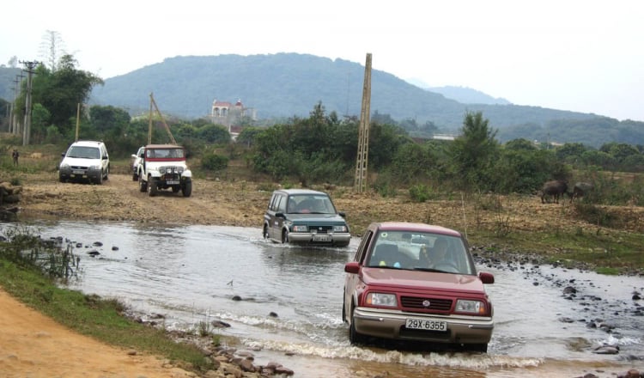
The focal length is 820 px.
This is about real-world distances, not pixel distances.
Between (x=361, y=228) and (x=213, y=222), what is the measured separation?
481 centimetres

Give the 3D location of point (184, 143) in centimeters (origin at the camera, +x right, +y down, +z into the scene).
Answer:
(-1106, -362, 6588)

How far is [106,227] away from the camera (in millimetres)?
23391

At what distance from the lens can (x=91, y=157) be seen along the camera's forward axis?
3788 cm

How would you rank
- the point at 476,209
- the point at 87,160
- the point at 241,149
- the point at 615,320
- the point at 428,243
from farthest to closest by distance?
the point at 241,149 → the point at 87,160 → the point at 476,209 → the point at 615,320 → the point at 428,243

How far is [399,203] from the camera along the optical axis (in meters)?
32.6

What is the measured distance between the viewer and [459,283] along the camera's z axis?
379 inches

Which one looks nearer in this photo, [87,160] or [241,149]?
[87,160]

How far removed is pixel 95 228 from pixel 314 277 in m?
9.23

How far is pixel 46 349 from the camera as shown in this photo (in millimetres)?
7688

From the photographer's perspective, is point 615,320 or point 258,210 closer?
point 615,320

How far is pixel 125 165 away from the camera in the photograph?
58.0 m

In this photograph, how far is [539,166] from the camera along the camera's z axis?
46906 mm

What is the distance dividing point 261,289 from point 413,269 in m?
5.10

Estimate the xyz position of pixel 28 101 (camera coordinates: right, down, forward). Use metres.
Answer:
(-23.17, -6.89, 64.88)

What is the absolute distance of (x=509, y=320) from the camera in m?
13.0

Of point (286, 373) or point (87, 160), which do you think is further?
point (87, 160)

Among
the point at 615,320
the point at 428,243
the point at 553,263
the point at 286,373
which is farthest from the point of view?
the point at 553,263

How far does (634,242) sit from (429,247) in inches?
582

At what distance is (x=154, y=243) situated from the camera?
2039 cm

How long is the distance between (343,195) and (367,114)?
3.98 m

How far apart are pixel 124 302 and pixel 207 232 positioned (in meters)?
11.4

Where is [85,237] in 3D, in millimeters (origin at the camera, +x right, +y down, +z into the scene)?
(-5924, 1215, 20562)
